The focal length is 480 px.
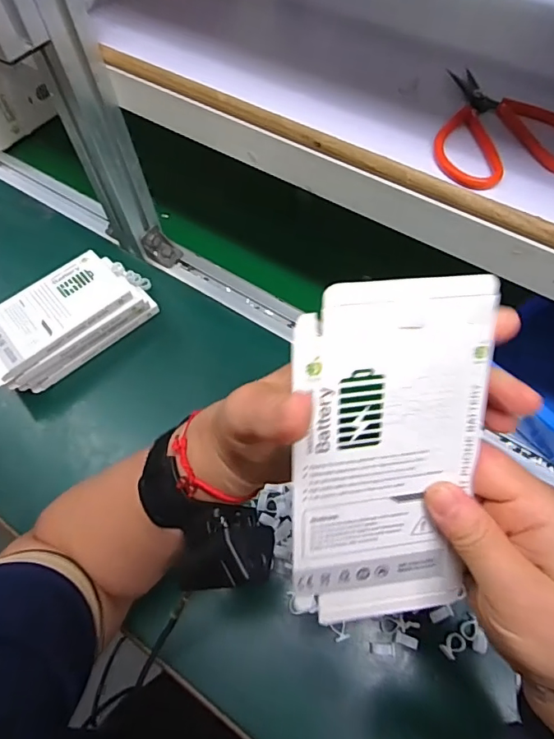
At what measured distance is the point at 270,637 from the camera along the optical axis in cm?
40.6

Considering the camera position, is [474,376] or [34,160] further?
[34,160]

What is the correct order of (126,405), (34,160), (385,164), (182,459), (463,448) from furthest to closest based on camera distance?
(34,160)
(126,405)
(385,164)
(182,459)
(463,448)

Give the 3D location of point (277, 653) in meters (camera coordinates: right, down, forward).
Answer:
(0.001, 0.227, 0.400)

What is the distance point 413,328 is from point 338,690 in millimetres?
326

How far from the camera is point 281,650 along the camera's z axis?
1.318 feet

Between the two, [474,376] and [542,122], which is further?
[542,122]

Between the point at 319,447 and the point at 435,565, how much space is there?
3.82 inches

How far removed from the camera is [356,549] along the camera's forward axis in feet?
0.77

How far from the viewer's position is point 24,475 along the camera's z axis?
51.6 centimetres

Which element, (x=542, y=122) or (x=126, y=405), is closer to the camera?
(x=542, y=122)

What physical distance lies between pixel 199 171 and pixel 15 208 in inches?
9.63

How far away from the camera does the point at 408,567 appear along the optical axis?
245mm

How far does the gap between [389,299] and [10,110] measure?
0.69 metres

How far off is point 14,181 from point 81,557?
1.817ft

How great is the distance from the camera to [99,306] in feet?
1.59

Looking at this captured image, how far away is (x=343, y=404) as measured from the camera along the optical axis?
0.669 ft

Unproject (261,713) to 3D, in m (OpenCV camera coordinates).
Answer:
(-0.011, 0.260, 0.381)

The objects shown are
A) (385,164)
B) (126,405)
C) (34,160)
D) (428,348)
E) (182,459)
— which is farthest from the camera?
(34,160)

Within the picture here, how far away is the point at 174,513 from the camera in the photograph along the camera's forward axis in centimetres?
29.5

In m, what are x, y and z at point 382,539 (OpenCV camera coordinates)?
(0.051, 0.081, 0.236)

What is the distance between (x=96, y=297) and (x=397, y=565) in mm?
382

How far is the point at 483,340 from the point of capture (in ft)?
0.68
